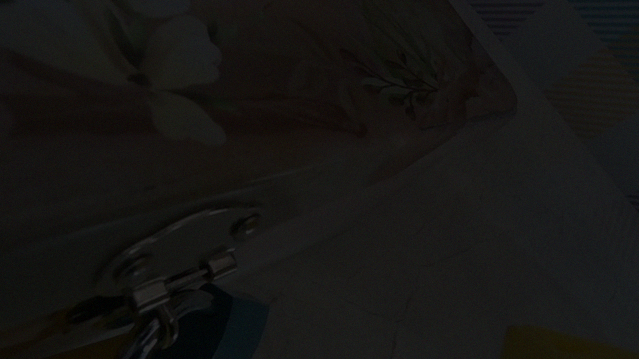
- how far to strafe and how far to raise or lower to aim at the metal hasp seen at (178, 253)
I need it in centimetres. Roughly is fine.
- 2 cm left and 4 cm up.
